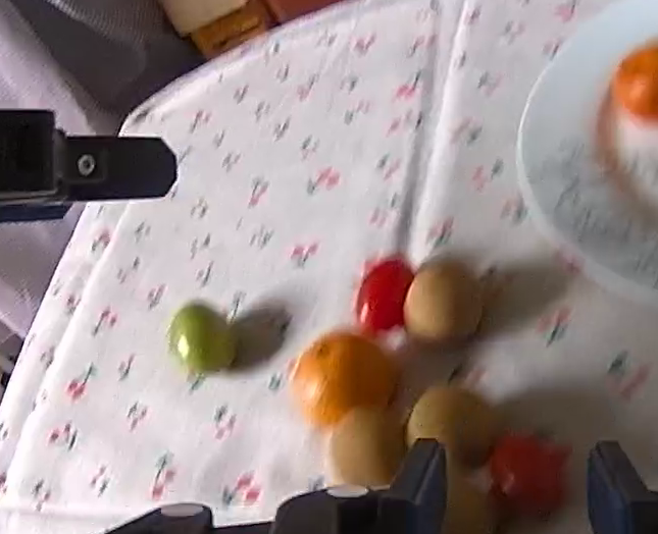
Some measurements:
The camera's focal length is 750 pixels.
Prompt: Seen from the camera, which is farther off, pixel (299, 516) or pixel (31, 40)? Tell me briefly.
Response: Pixel (31, 40).

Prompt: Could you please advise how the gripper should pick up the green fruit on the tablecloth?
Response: Close the jaws slowly and gently around its sides, so that it is neither bruised nor sent rolling away.

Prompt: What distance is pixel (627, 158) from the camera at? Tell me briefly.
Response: Roughly 26.1 cm from the viewpoint.

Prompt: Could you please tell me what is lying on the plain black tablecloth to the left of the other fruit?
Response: The tablecloth is actually white with a small floral pattern, and a green fruit is lying on it there.

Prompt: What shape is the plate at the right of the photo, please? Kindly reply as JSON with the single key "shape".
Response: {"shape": "round"}

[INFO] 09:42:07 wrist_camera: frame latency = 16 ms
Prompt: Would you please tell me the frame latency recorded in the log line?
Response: The recorded frame latency is 16 ms.

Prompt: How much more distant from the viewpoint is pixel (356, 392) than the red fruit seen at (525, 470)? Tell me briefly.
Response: Close to 4.6 cm.

